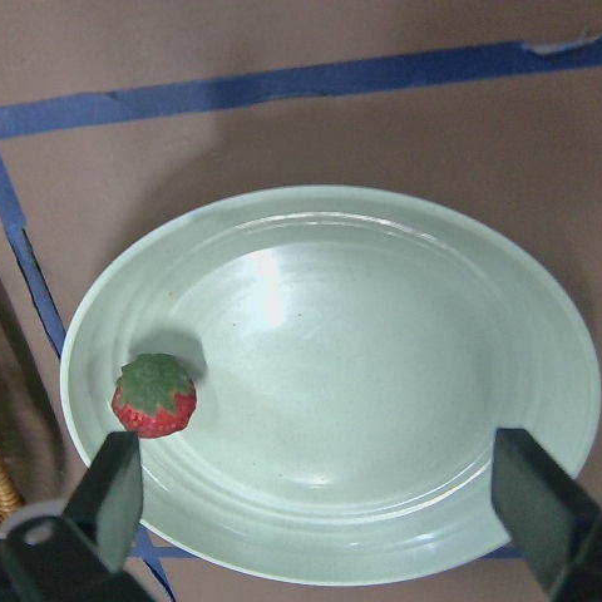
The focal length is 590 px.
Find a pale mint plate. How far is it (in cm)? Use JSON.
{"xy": [359, 331], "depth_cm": 21.6}
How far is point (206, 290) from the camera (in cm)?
20.9
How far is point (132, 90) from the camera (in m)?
0.182
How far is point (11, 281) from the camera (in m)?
0.226
